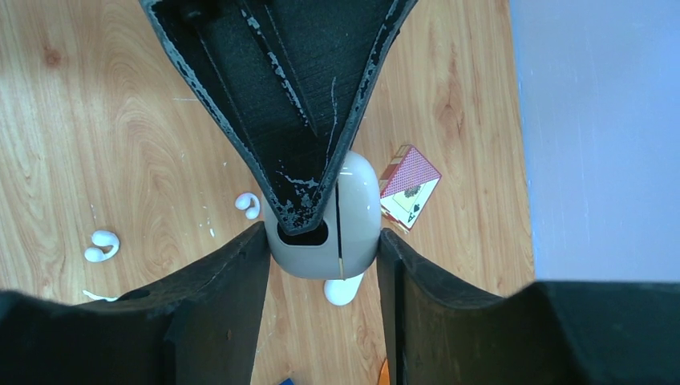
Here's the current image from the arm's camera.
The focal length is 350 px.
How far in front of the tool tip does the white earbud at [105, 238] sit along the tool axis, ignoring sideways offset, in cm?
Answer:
7.5 centimetres
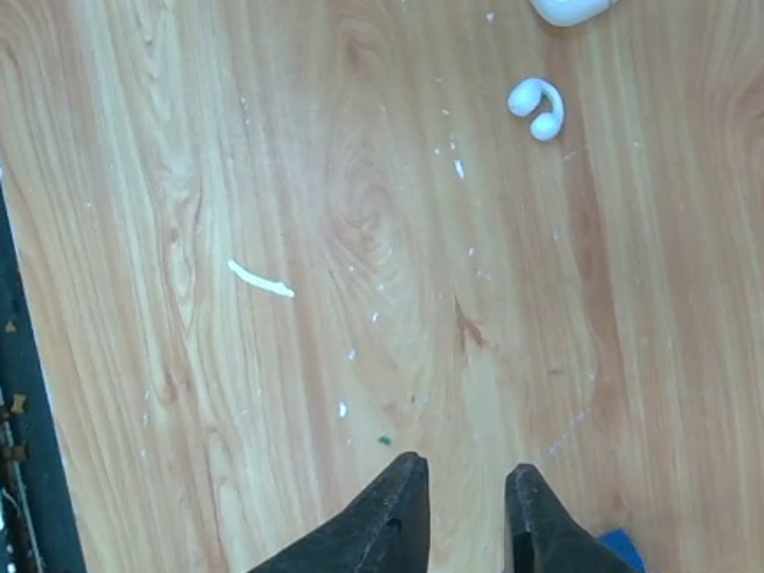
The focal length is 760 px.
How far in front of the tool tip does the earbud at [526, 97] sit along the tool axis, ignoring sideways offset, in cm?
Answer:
23.5 centimetres
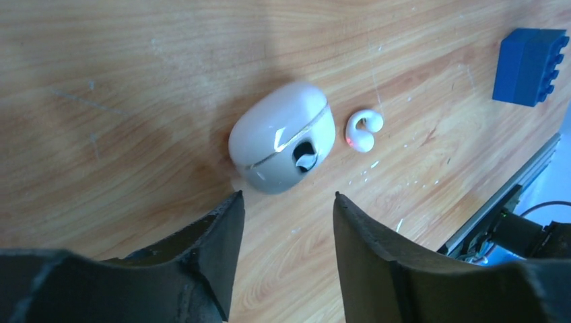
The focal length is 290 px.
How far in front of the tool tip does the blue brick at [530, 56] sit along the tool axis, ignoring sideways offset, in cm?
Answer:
16.5 centimetres
